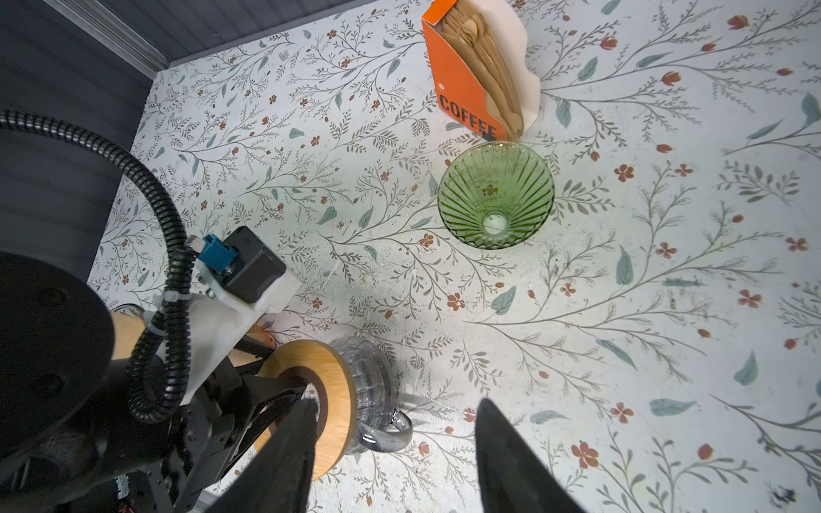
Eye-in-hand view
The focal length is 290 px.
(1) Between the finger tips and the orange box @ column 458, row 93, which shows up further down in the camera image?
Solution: The finger tips
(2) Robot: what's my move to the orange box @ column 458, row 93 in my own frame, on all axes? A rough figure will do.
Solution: Right: 7cm, then up: 9cm, then forward: 30cm
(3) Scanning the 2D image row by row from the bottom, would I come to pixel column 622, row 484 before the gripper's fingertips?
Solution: Yes
